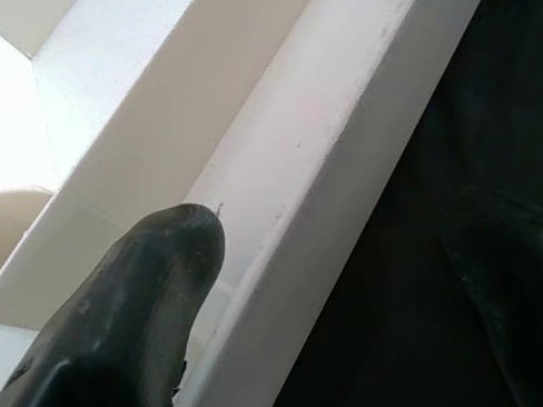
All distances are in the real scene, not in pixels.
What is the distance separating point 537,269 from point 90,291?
0.212 feet

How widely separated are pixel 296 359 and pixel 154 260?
6.1 centimetres

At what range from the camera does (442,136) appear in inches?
4.83

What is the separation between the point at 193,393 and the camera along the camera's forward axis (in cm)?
6.9

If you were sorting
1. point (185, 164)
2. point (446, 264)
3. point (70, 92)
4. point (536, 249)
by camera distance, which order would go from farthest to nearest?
point (70, 92), point (185, 164), point (446, 264), point (536, 249)

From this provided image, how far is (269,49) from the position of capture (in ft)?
0.58

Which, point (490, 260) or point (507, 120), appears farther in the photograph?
point (507, 120)

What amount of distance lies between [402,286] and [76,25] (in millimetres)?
220

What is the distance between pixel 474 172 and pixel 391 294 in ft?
0.13

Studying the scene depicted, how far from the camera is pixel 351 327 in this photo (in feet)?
0.36

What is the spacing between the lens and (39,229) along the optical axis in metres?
0.13

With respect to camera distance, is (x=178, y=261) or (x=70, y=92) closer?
(x=178, y=261)

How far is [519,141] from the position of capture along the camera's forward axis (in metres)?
0.11

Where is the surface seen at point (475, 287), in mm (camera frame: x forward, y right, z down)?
(83, 38, 16)

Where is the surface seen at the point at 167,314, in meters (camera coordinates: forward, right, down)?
(0.066, -0.015, 0.016)

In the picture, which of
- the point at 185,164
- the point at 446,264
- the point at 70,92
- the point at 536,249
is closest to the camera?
the point at 536,249

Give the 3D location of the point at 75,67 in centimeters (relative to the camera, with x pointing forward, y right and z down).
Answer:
(22.9, -9.7, -6.7)

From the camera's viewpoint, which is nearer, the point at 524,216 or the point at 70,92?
the point at 524,216

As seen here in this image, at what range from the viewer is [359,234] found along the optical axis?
0.382 feet

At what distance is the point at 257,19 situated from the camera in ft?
0.54

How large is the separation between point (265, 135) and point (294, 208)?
3.34 inches

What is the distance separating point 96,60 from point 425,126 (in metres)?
0.17

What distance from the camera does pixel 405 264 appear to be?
0.11 metres
